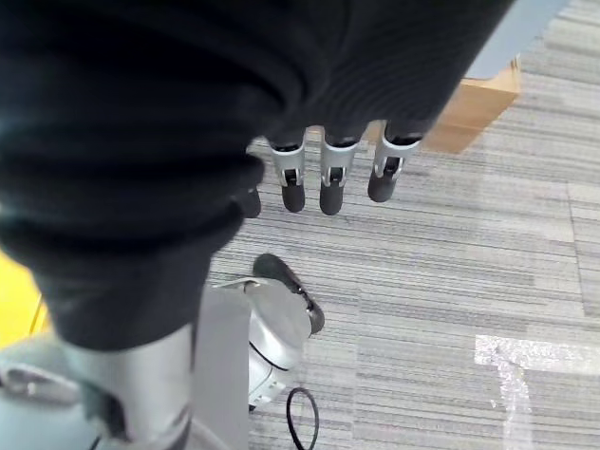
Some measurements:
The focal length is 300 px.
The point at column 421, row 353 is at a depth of 57.5 cm.
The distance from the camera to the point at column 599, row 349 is 59.0 cm.
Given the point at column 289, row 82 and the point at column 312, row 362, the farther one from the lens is the point at column 312, row 362.
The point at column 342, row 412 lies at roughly 53.9 cm from the camera.
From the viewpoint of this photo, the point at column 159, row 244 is 6.2 cm away.
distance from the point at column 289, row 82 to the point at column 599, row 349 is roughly 83.3 cm
